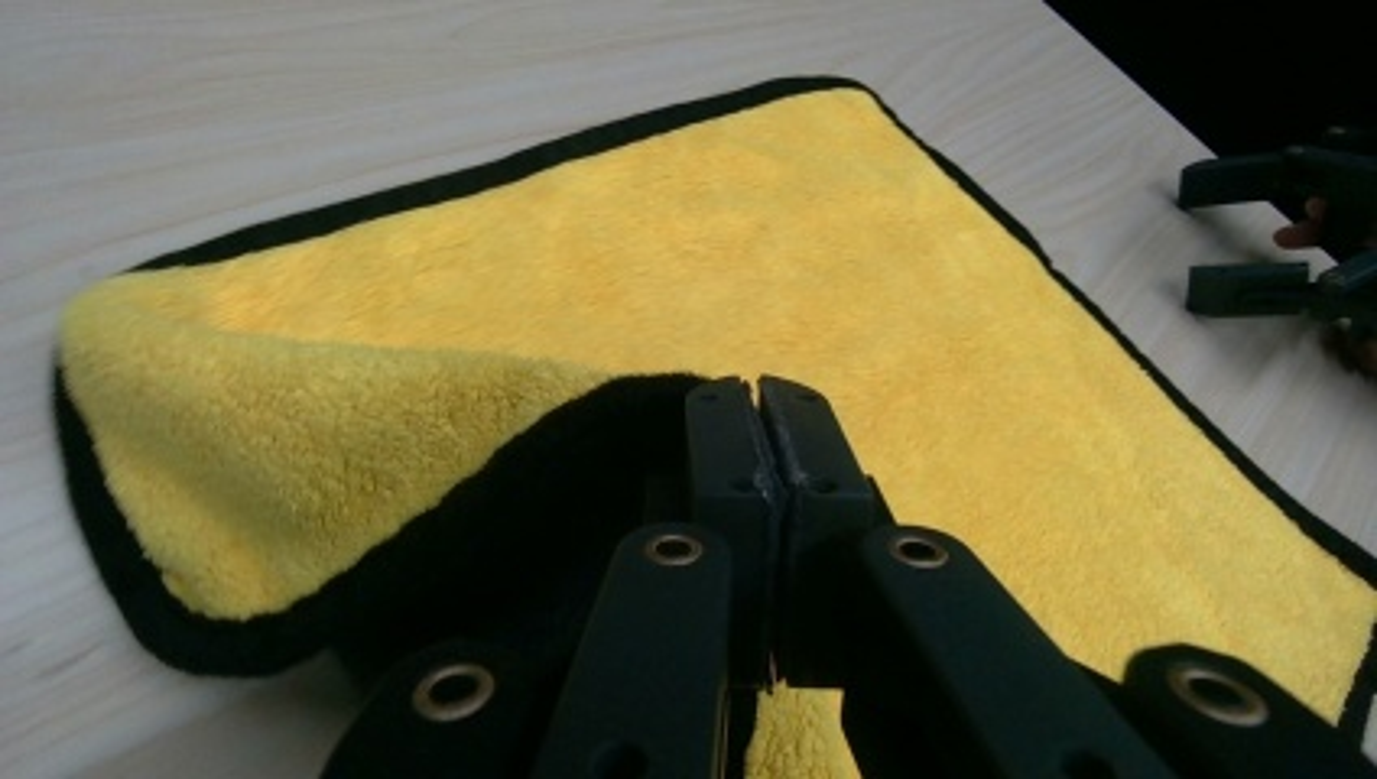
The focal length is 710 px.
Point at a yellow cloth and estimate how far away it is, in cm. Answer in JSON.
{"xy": [303, 381], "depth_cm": 12.8}
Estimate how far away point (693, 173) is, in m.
0.248
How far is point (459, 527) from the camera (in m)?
0.124
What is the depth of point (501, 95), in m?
0.236
